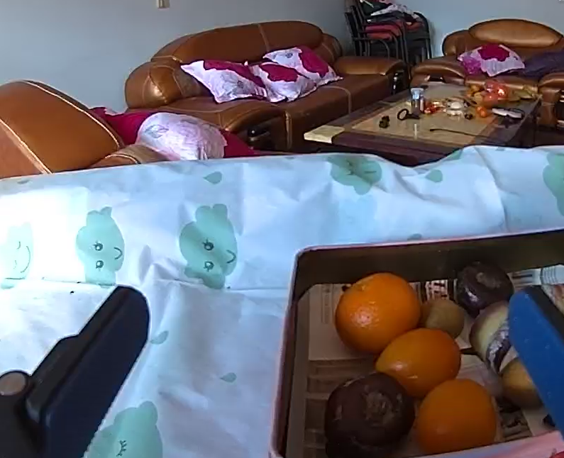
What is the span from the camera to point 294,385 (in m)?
0.220

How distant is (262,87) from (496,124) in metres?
1.391

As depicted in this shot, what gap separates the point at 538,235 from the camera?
0.793 ft

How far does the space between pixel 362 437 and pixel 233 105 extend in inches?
84.94

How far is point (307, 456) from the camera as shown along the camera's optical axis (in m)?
0.179

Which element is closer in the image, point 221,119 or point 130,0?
point 221,119

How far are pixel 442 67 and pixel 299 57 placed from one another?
1.201 meters

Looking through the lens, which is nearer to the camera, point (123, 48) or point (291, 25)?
point (123, 48)

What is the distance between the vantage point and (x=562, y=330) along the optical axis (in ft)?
0.257

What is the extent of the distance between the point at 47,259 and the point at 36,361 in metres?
0.114

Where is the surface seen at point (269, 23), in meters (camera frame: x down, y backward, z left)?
(-1.592, -3.122, 0.119)

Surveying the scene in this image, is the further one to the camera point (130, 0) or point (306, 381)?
point (130, 0)

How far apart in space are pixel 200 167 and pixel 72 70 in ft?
7.725

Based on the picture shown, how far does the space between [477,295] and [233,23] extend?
3.311 meters

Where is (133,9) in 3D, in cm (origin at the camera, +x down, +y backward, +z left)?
(-135.4, -239.8, 98.4)

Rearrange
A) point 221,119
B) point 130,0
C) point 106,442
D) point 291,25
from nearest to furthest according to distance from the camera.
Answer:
1. point 106,442
2. point 221,119
3. point 130,0
4. point 291,25

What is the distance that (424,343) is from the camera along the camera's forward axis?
194 millimetres

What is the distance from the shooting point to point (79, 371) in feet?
0.247

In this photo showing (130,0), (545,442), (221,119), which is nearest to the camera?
(545,442)

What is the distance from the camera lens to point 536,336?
0.086 meters

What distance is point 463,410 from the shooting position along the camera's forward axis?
0.537ft

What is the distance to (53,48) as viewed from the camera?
2066mm

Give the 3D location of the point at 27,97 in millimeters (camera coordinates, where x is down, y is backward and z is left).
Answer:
(-372, -1137, 804)
